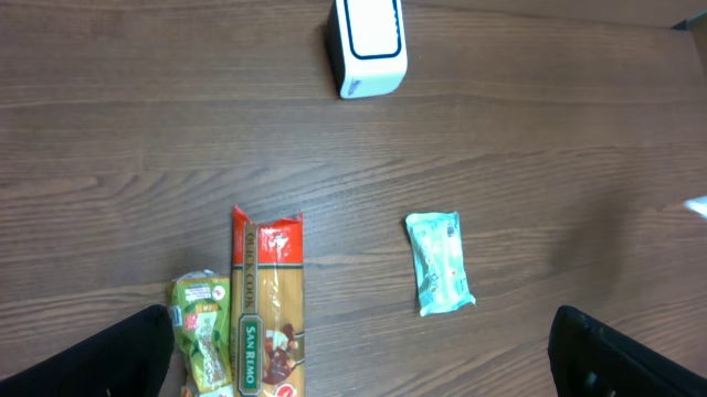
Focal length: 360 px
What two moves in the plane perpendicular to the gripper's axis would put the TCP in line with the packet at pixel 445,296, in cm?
right: 11.9 cm, down: 25.0 cm
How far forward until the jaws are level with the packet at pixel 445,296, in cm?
around 29.8 cm
